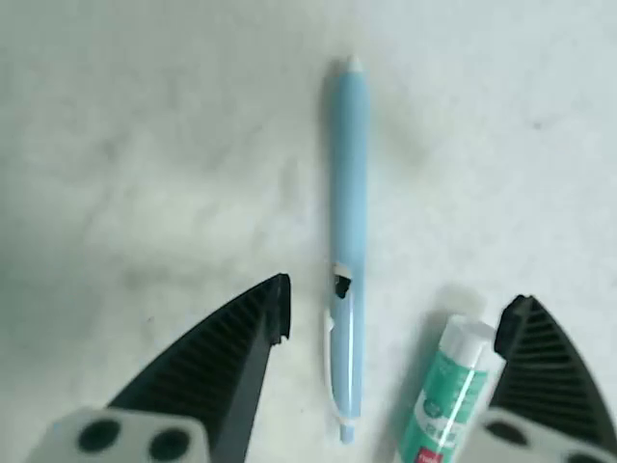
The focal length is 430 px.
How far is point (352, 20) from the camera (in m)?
0.163
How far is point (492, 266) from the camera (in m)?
0.186
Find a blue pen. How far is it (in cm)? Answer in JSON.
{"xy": [348, 194], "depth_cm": 17.4}
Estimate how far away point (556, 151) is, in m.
0.176
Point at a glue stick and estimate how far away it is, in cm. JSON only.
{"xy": [450, 391], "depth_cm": 17.9}
